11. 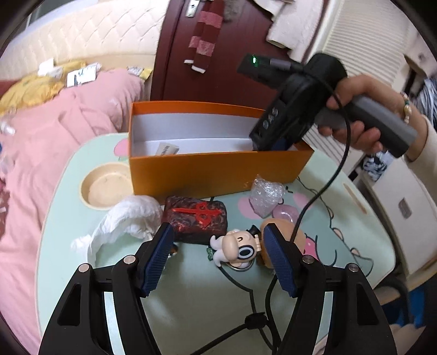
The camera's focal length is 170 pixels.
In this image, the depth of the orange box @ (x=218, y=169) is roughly 0.158 m.
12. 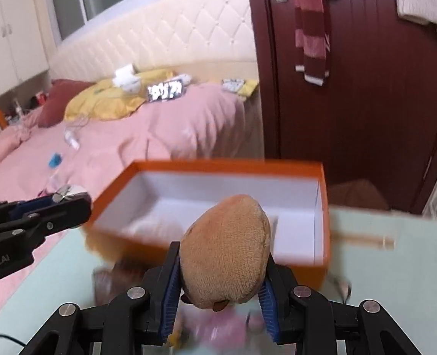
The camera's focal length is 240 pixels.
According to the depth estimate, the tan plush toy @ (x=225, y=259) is 0.085 m from the camera.
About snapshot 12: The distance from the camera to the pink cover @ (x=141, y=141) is 0.611 m.
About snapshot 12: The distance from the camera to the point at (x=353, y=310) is 0.063 m.
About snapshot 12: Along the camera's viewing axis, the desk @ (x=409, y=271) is 0.172 m out.
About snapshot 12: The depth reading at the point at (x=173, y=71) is 1.021 m.
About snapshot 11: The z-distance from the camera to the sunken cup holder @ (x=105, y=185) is 0.183 m.
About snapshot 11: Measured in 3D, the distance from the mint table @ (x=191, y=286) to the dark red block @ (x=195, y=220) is 0.059 m.
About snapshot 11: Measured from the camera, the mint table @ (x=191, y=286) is 0.120 m away.
